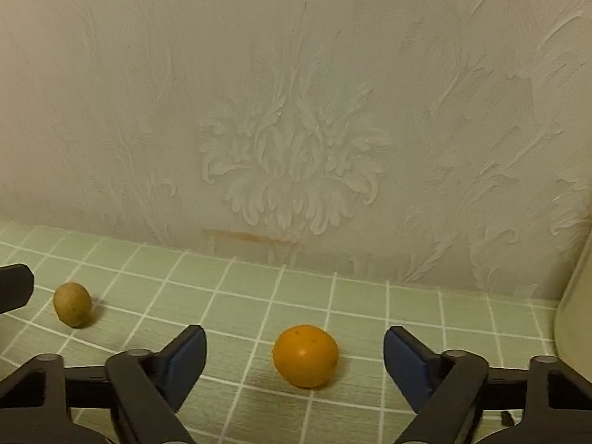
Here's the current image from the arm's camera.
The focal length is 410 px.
the orange width (real) (cm) = 3.5
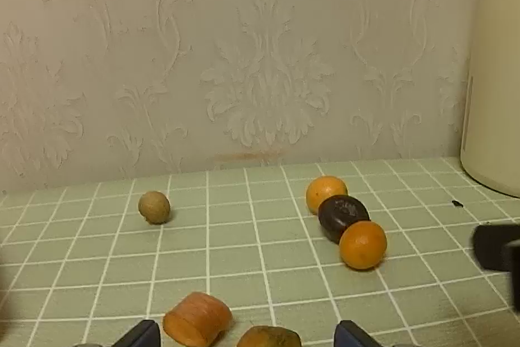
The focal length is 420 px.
the orange chunk width (real) (cm) = 3.2
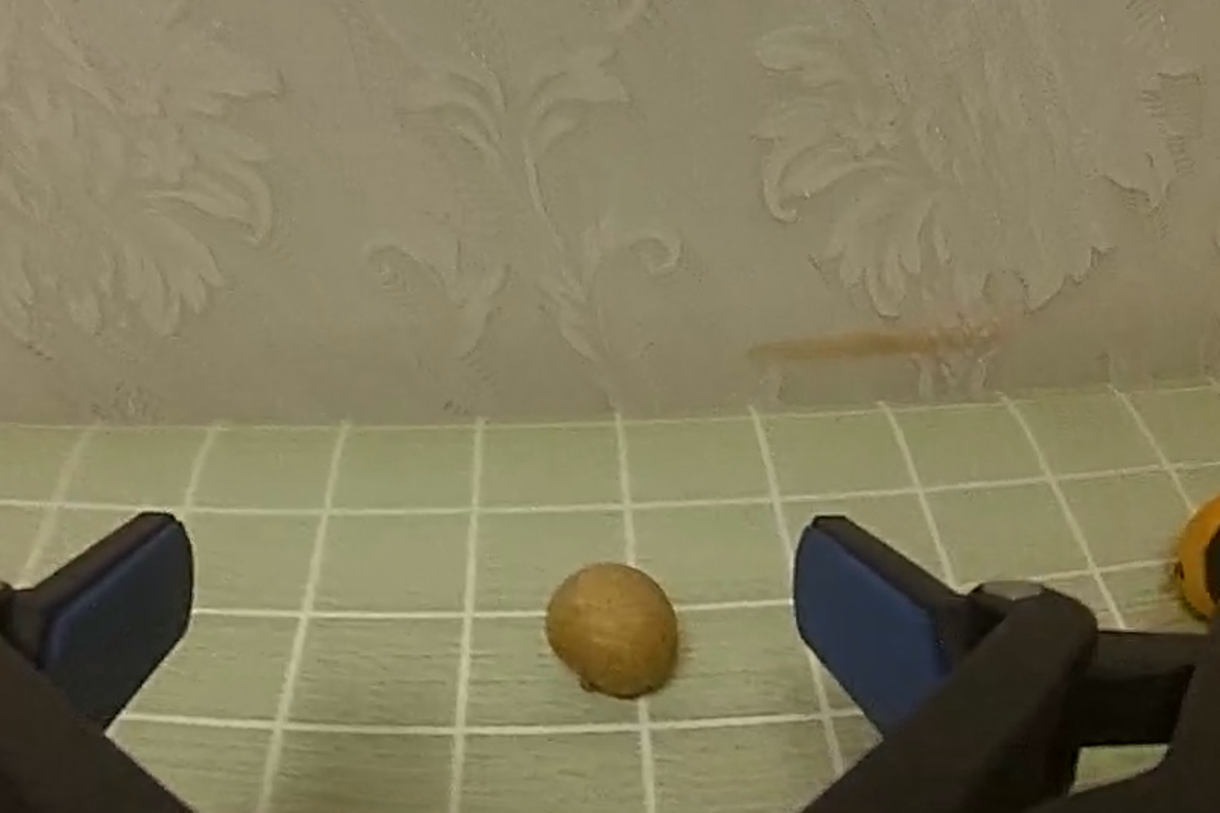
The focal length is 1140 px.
the small brown round fruit width (real) (cm) = 2.5
